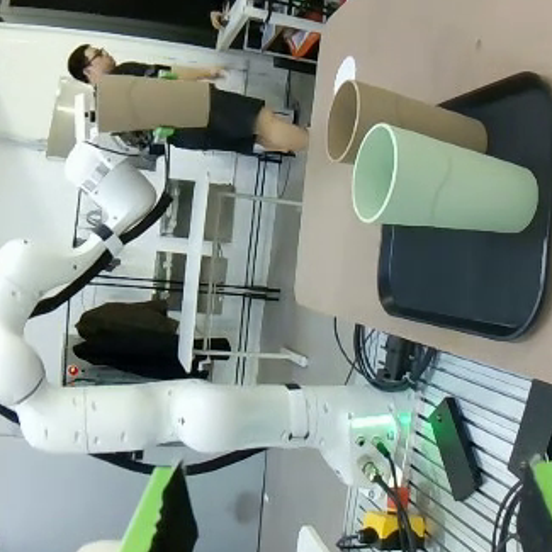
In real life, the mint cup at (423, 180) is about 171 millimeters long.
